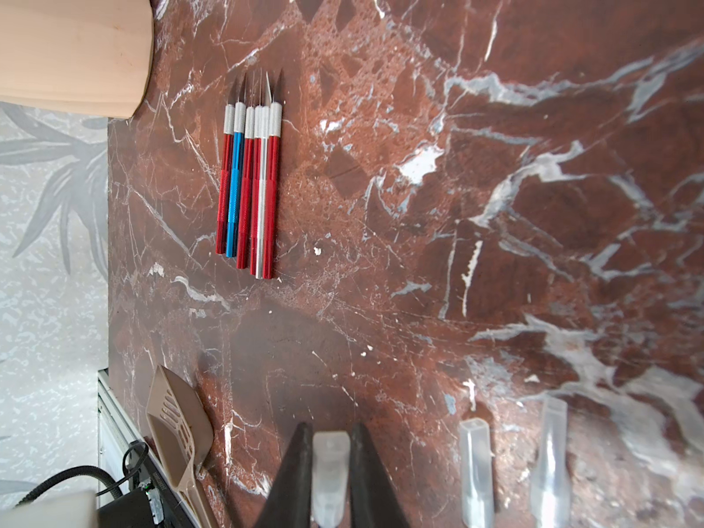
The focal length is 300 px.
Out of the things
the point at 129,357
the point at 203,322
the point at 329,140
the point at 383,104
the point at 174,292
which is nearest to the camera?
the point at 383,104

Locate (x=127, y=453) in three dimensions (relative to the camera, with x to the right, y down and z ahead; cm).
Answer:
(-32.3, 25.4, 39.9)

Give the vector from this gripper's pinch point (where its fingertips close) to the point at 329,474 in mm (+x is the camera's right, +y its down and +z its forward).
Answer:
(-1, 16, 7)

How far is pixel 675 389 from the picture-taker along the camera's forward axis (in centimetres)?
10.3

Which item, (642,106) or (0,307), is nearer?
(642,106)

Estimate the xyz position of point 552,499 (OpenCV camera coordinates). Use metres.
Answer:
(0.072, 0.080, 0.114)

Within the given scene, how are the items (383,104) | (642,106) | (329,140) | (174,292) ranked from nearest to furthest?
(642,106) → (383,104) → (329,140) → (174,292)

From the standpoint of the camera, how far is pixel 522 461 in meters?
0.128

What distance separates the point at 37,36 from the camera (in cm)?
24.9

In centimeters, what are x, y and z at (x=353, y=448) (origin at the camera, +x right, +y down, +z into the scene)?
(0.0, 4.7, 8.1)

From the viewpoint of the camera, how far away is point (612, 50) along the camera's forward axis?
10.9 cm

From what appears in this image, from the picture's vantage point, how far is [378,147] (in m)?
0.162

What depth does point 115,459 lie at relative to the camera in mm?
482

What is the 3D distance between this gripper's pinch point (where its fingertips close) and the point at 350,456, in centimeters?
1.4

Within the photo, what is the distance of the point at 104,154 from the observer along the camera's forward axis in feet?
1.638

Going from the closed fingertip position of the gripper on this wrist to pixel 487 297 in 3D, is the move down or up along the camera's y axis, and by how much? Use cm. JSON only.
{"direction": "up", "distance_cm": 3.8}

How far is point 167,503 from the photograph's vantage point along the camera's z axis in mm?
334

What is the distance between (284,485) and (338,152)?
156 mm

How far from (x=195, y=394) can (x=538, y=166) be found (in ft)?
1.082

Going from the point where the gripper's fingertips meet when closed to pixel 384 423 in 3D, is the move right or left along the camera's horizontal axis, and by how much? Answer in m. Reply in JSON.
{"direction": "right", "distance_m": 0.025}

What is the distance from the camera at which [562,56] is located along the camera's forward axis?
0.116 m

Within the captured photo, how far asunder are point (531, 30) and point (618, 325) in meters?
0.107

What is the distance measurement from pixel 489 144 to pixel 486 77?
0.026 metres

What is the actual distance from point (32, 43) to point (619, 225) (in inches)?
17.54

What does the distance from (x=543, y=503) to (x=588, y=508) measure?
0.053 feet

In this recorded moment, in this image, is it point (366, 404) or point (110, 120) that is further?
point (110, 120)

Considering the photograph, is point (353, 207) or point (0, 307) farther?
point (0, 307)
